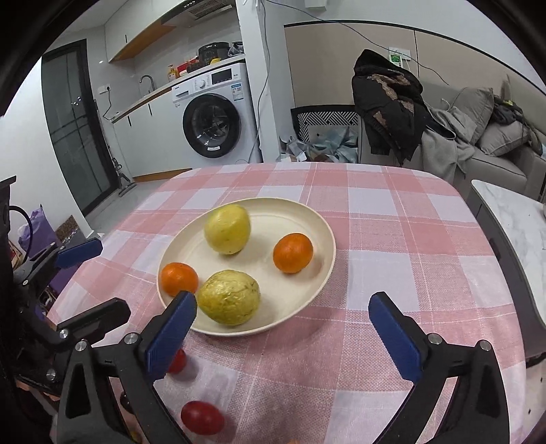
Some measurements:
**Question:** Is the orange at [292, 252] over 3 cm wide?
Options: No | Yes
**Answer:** Yes

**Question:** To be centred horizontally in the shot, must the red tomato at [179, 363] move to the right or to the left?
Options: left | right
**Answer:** right

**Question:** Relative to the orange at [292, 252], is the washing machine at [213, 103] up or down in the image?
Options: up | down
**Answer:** up

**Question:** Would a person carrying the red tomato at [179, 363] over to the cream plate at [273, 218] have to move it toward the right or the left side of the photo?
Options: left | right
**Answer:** right

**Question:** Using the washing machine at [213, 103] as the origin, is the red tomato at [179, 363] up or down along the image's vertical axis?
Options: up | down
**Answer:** down

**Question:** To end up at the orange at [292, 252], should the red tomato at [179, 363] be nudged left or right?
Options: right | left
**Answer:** right

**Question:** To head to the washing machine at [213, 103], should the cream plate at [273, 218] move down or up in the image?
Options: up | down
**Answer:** up

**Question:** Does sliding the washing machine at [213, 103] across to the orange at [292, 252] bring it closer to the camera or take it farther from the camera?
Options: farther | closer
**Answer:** closer

